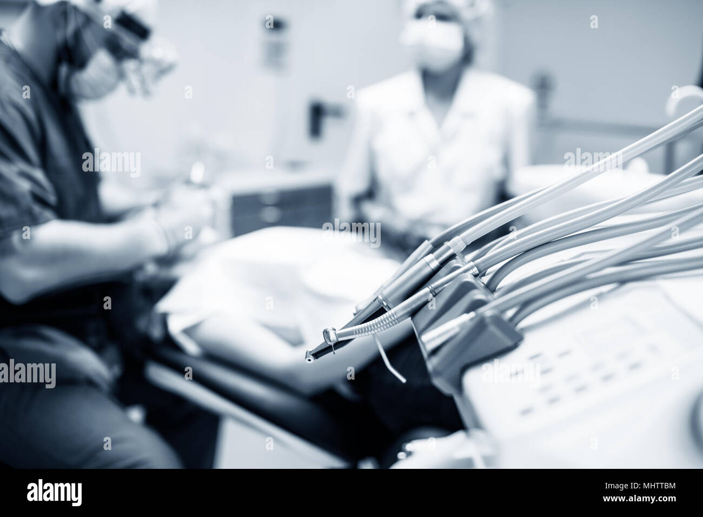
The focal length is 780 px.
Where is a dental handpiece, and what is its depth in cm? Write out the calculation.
Position in the image: (396, 310)
Edge pixels: (327, 344), (477, 269)
Span in the image = √((477 − 327)² + (344 − 269)²) = 168 px
Actual span ≈ 14.9 cm
Depth = focal length × actual span ÷ span in the image = 780 × 14.9 ÷ 168 = 69.2 cm
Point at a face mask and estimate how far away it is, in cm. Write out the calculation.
Position in the image: (433, 44)
Edge pixels: (400, 34), (463, 53)
Span in the image = √((463 − 400)² + (53 − 34)²) = 66 px
Actual span ≈ 12.8 cm
Depth = focal length × actual span ÷ span in the image = 780 × 12.8 ÷ 66 = 151.3 cm
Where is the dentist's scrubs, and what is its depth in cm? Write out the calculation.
Position in the image: (436, 151)
Edge pixels: (341, 172), (532, 121)
Span in the image = √((532 − 341)² + (172 − 121)²) = 198 px
Actual span ≈ 40.3 cm
Depth = focal length × actual span ÷ span in the image = 780 × 40.3 ÷ 198 = 158.8 cm
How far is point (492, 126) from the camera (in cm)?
157.6
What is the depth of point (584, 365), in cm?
63.8
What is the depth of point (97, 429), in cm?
99.9
